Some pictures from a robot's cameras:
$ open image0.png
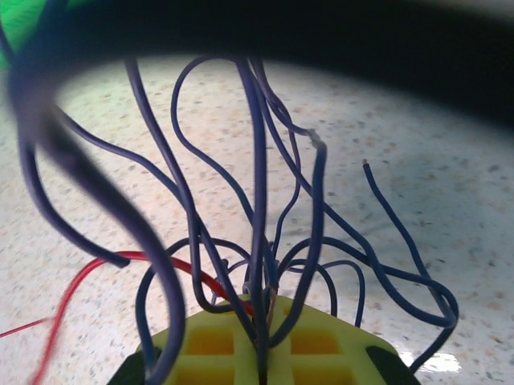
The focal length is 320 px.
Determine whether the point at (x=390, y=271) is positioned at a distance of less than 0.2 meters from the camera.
Yes

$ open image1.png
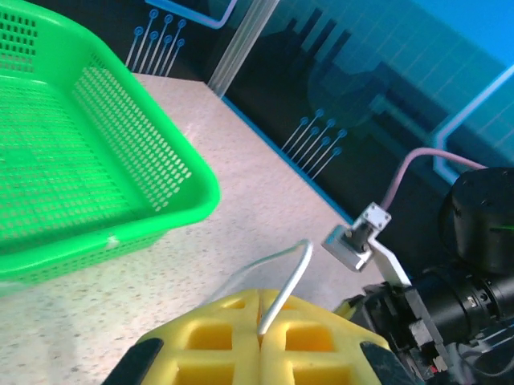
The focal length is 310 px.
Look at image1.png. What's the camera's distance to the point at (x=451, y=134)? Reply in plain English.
0.608 meters from the camera.

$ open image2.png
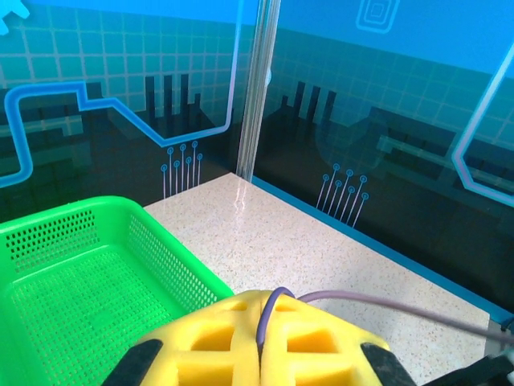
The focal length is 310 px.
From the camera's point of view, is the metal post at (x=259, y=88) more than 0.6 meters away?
Yes

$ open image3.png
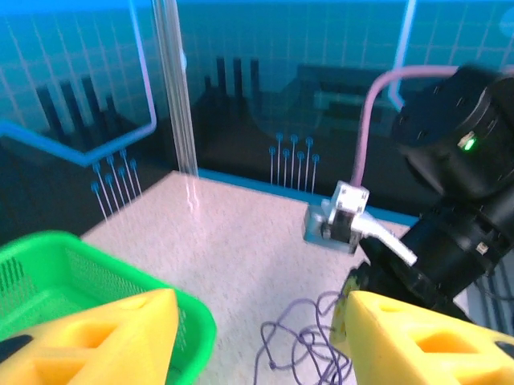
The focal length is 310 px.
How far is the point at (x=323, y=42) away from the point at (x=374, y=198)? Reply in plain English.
Approximately 0.350 meters.

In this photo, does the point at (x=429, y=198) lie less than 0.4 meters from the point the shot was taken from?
No

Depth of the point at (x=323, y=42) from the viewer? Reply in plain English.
0.597 meters.

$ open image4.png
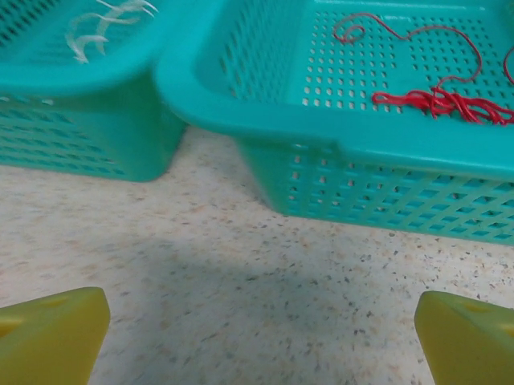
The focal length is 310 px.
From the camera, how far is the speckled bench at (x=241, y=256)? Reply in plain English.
0.174 meters.

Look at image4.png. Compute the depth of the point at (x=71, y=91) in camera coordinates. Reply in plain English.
I'd estimate 0.102 meters.

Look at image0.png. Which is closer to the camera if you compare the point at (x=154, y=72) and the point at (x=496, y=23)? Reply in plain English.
The point at (x=496, y=23) is closest.

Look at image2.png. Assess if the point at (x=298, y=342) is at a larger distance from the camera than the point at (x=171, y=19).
No

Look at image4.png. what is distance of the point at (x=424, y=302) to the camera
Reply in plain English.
Roughly 0.090 meters.

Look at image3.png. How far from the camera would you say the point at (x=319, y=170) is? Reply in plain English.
Roughly 0.736 meters.

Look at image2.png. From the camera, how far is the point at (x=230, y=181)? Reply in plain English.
Close to 0.900 meters.

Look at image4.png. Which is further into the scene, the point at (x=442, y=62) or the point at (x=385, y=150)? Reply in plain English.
the point at (x=442, y=62)

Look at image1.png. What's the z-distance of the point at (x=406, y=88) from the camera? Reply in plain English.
Looks like 0.635 meters.

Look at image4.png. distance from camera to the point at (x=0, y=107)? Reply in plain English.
That's 0.133 meters.

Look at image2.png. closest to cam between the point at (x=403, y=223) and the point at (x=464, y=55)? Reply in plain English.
The point at (x=464, y=55), it seems.

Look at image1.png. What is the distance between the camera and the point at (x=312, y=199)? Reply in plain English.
Somewhere near 0.685 meters.

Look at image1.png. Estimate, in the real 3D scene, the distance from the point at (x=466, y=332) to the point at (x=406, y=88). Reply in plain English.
Straight line: 0.532 meters.

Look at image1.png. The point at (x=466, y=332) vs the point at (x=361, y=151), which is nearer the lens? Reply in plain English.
That would be the point at (x=466, y=332).

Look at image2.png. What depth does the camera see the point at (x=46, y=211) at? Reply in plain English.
Roughly 0.519 meters.

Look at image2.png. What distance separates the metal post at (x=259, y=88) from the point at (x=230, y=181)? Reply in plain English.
Around 0.266 meters.

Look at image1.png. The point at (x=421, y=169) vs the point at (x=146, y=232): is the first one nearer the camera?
No

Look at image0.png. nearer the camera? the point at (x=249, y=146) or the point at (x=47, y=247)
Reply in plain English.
I'd say the point at (x=249, y=146).

